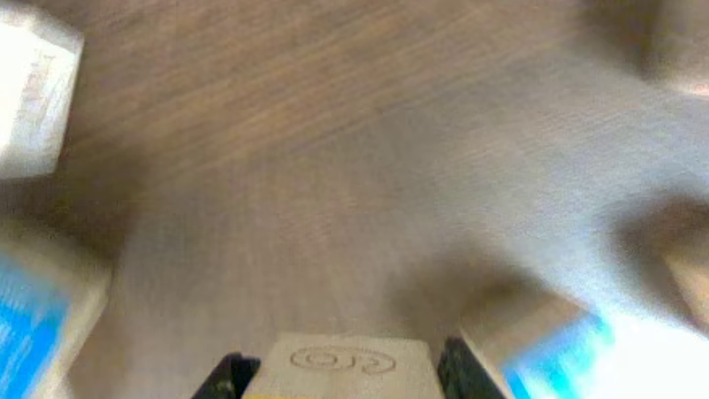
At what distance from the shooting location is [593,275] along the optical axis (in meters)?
0.15

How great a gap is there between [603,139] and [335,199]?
0.08m

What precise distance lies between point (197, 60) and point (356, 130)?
0.148 ft

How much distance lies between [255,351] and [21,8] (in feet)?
0.35

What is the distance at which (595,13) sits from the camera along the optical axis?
0.15 meters

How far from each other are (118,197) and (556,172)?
0.12m

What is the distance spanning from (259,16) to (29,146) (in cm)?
6.4

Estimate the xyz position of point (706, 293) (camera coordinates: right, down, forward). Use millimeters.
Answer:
(97, 26, 148)

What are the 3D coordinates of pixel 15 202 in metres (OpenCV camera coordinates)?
(-0.088, 0.001, 0.131)

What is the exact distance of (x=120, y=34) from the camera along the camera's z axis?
0.431 ft

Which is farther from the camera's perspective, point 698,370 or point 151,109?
point 698,370

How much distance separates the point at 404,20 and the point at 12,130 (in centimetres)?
9.8

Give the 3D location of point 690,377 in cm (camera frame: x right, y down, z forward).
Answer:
(10.0, 5.3, 16.0)

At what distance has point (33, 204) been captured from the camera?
0.433 feet

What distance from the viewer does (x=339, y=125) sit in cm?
14.0

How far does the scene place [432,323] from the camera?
0.487 feet

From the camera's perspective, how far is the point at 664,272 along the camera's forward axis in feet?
0.51

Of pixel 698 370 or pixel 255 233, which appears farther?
pixel 698 370

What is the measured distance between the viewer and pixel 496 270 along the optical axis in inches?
5.88

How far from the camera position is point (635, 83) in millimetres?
150
